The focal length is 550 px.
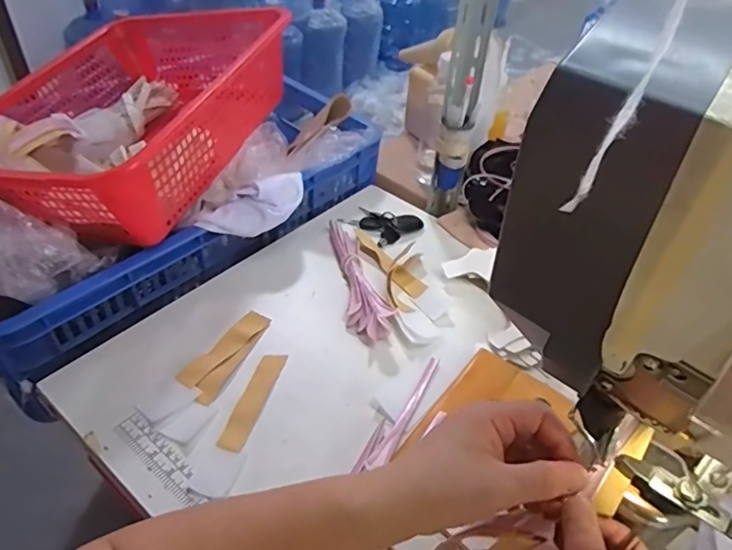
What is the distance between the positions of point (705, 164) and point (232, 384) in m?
0.488

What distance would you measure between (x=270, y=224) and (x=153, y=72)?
379mm

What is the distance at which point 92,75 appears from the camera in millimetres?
799

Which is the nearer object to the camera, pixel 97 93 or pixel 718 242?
pixel 718 242

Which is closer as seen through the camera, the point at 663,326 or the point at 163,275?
the point at 663,326

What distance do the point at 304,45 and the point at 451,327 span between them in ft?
6.452

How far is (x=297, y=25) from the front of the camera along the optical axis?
2199mm

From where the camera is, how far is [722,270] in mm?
169

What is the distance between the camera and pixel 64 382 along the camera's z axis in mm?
551

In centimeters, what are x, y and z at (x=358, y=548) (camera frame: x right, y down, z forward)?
(-0.4, 16.4, 32.8)

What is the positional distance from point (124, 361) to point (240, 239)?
23.0 cm

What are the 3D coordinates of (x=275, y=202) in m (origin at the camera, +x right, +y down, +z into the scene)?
(-0.112, -0.089, 0.675)

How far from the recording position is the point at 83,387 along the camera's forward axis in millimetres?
546

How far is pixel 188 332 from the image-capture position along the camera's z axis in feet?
1.970

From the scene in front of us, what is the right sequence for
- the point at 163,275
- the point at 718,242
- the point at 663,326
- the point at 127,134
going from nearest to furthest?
the point at 718,242 → the point at 663,326 → the point at 163,275 → the point at 127,134

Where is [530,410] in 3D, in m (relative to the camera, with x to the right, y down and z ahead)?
(0.098, 0.081, 0.328)

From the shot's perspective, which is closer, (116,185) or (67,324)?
(116,185)

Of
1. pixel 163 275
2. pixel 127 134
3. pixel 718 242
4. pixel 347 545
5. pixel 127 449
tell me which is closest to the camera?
pixel 718 242

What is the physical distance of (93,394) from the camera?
54.0 centimetres

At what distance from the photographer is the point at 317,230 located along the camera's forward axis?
0.761 meters

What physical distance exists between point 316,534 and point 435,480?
0.079m

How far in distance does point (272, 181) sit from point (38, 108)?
13.82 inches

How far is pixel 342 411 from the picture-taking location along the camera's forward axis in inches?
21.70
